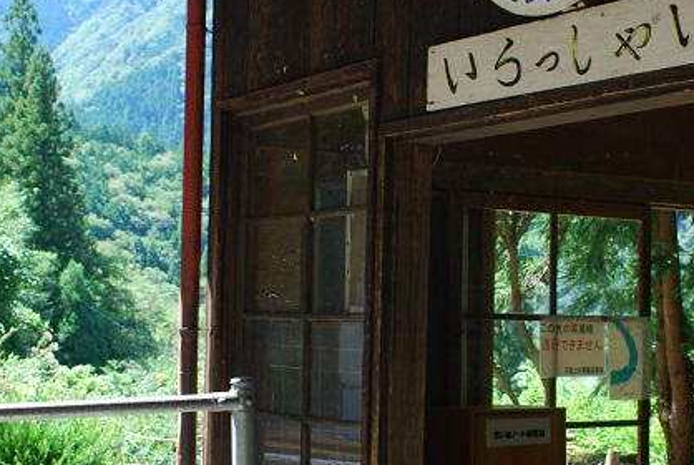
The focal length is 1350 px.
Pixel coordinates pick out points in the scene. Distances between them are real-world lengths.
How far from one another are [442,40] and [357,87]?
1.41 feet

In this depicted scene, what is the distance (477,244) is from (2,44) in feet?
146

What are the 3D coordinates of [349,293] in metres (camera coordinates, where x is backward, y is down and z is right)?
(-4.03, 0.18, 0.01)

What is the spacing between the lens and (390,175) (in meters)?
3.71

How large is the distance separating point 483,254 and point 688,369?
12.9 feet

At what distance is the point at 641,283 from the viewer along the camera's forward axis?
5.24 m

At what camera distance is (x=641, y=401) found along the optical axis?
5.17 meters

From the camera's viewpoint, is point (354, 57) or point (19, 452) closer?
point (354, 57)

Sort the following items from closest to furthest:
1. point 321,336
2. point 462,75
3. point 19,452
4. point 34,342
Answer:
point 462,75 → point 321,336 → point 19,452 → point 34,342

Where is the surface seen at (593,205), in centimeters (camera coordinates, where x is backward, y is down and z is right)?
(-498, -10, 91)

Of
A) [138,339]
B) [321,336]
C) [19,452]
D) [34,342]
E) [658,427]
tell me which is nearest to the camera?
[321,336]

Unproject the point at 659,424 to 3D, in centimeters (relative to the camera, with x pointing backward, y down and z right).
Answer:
(-862, 124, 202)

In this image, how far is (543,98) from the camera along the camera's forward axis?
122 inches

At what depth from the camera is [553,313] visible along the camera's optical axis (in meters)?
4.96

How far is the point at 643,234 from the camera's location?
16.9ft

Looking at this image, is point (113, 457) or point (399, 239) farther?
point (113, 457)

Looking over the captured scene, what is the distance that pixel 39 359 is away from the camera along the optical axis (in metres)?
30.3

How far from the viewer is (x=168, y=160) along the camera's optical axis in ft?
244

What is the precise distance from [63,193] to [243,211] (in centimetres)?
4127

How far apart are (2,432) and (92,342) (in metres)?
31.8

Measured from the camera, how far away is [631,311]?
17.2 ft

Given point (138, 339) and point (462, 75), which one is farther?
point (138, 339)

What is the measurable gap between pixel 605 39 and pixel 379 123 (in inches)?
36.5
